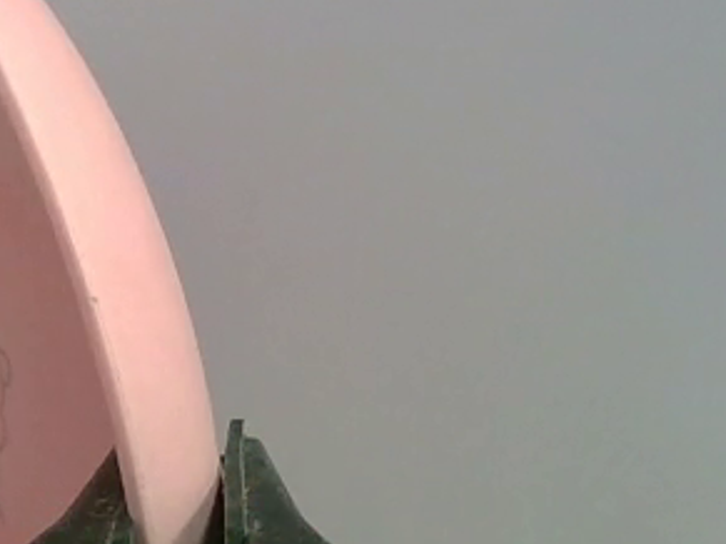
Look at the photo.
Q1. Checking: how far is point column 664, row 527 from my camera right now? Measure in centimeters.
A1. approximately 32.5 cm

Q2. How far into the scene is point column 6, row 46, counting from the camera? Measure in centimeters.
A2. approximately 11.3 cm

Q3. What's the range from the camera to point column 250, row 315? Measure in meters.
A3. approximately 0.314 m

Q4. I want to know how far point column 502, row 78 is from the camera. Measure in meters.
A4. approximately 0.296 m

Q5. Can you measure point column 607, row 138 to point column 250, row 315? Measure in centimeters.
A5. approximately 12.0 cm

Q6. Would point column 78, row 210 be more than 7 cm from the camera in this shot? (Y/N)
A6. Y

